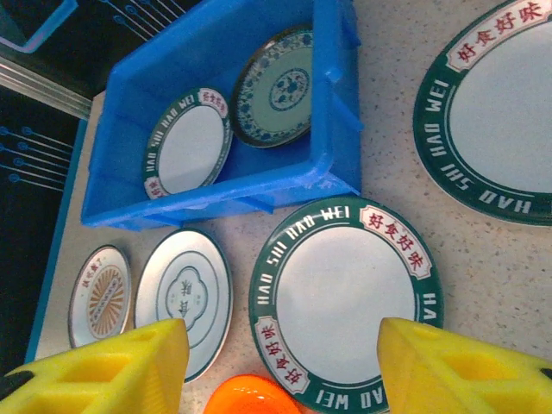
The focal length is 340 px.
A string stretched from the teal plate at 276,86 to the green-rimmed plate at 185,142 would measure 6 in.
The camera depth at the surface at 17,18 is 23 in.
Of the teal plate at 276,86 and the green-rimmed plate at 185,142, the one in front from the camera's view is the teal plate.
